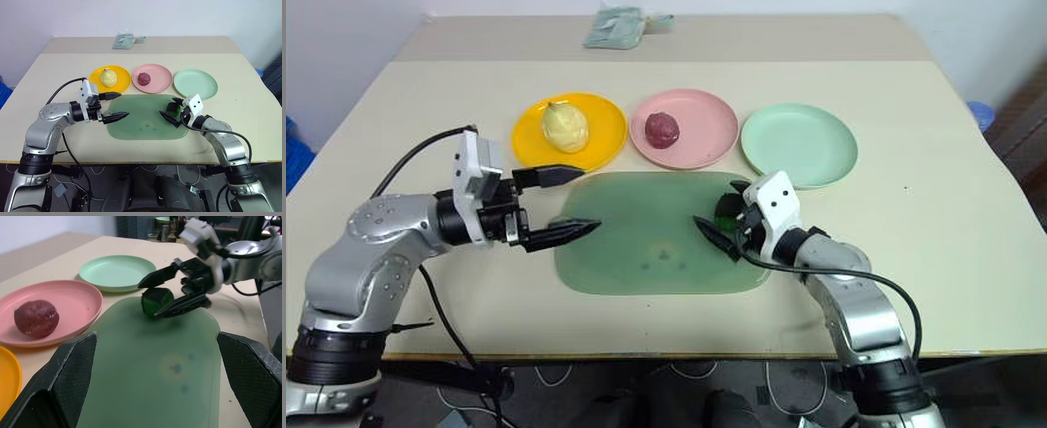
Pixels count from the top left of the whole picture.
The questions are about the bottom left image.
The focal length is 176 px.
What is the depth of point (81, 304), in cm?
34.4
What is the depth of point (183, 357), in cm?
24.5
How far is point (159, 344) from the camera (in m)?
0.262
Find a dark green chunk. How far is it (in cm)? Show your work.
Pixel: (155, 302)
Edges: (143, 310), (167, 288)
Apparent span = √((167 - 143)² + (310 - 288)²) = 33 px
True span ≈ 5.4 cm
Depth = focal length × true span / apparent span = 176 × 5.4 / 33 = 28.8 cm
